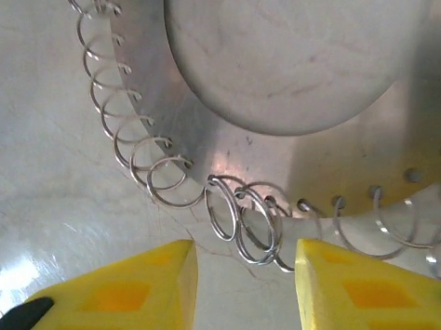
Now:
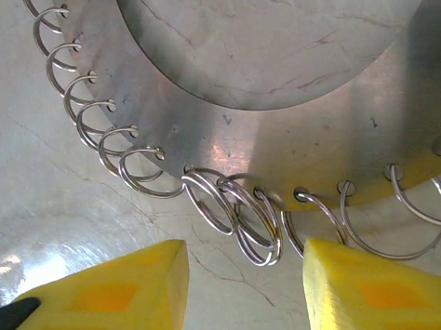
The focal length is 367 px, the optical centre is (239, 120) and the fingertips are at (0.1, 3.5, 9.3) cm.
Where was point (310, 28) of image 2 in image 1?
[305, 49]
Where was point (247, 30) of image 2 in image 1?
[255, 45]
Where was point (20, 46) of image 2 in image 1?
[50, 44]
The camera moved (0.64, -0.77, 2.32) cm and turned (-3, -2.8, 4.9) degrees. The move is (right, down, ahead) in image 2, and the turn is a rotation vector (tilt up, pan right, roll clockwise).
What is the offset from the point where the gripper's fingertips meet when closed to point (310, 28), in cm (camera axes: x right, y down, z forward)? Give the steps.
Match in image 1: (305, 49)
Lens distortion: small
Corrected for the turn = (305, 49) rotated by (3, 2.8, -4.9) degrees = (317, 22)
Disparity in x = 317 - 310 = 7 px, too small to triangulate
Estimated depth ≈ 8.8 cm
Right of the camera = (x - centre x) * depth / focal length = (310 - 239) * 8.8 / 367 = 1.7 cm
Down from the camera = (y - centre y) * depth / focal length = (28 - 120) * 8.8 / 367 = -2.2 cm
Offset = (right, down, depth) - fingertips = (1.7, -2.2, 8.8) - (0.1, 3.5, 9.3) = (1.6, -5.7, -0.5) cm
Between the fingers? no
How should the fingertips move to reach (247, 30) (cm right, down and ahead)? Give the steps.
Match in image 1: (255, 45)
Lens distortion: small
Corrected for the turn = (255, 45) rotated by (3, 2.8, -4.9) degrees = (266, 23)
Disparity in x = 266 - 247 = 19 px
Pixels from centre = 266 - 239 = 27 px
Depth = (focal length * move right - pixels from centre * move ahead) / disparity = (367 * 0.64 - 27 * 2.32) / 19 = (234.88 - 62.64) / 19 = 172.24 / 19 = 9.1 cm
Right of the camera = (x - centre x) * depth / focal length = (247 - 239) * 9.1 / 367 = 0.2 cm
Down from the camera = (y - centre y) * depth / focal length = (30 - 120) * 9.1 / 367 = -2.2 cm
Offset = (right, down, depth) - fingertips = (0.2, -2.2, 9.1) - (0.1, 3.5, 9.3) = (0.1, -5.7, -0.2) cm
Between the fingers? no
